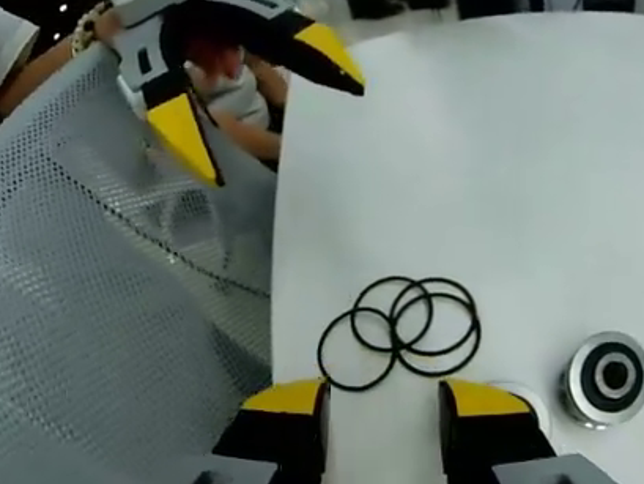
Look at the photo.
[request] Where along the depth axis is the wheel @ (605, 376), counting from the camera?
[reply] ~3.5 in.
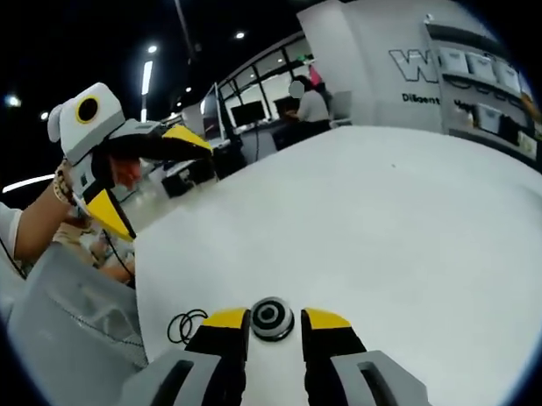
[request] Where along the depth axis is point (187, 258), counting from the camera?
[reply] ~11.4 in.
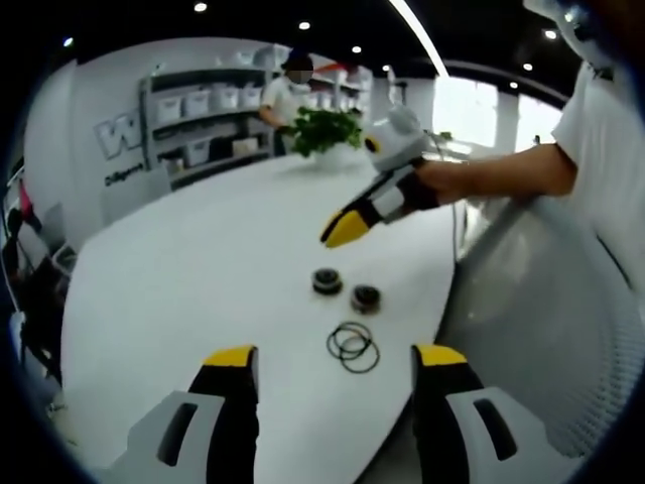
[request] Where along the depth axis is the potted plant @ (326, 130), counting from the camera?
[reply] ~31.1 in.
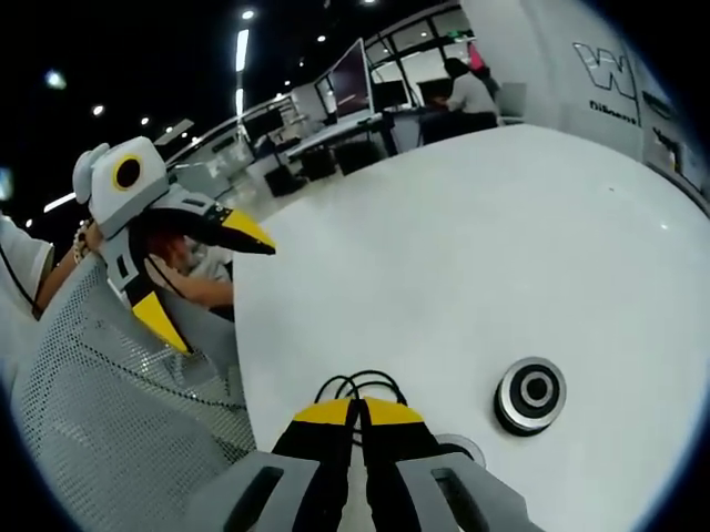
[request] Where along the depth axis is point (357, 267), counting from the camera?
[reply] ~9.4 in.
